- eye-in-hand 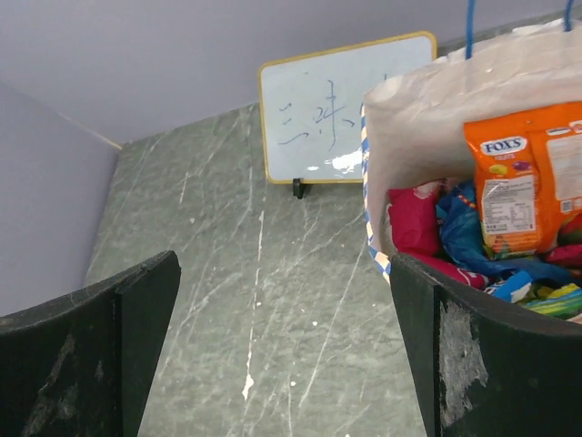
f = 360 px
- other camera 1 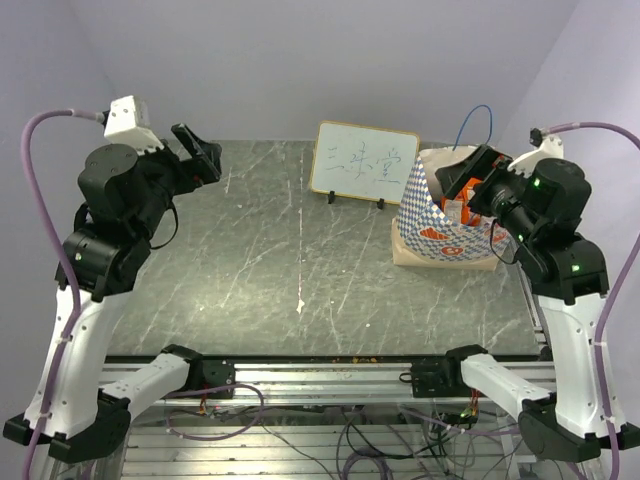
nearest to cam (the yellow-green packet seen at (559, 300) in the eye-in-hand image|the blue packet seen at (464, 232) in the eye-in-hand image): yellow-green packet
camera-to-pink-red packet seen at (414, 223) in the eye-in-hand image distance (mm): 405
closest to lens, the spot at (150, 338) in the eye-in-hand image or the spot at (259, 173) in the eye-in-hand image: spot at (150, 338) in the eye-in-hand image
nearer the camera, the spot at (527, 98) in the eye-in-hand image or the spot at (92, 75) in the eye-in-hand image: spot at (527, 98) in the eye-in-hand image
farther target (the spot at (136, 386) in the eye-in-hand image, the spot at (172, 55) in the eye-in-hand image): spot at (172, 55) in the eye-in-hand image
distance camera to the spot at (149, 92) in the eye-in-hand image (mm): 807
